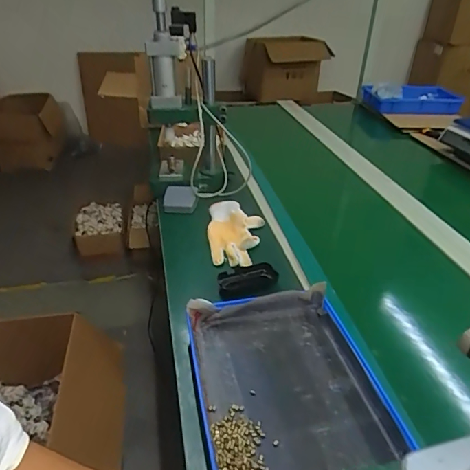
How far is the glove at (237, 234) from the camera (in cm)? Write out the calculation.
Endpoints: (233, 200), (233, 266)
Physical size: about 14.1 cm
Apparent size = 266 - 200 = 66 px
Focal length: about 400 px
Distance = focal length * physical size / apparent size = 400 * 14.1 / 66 = 85.5 cm
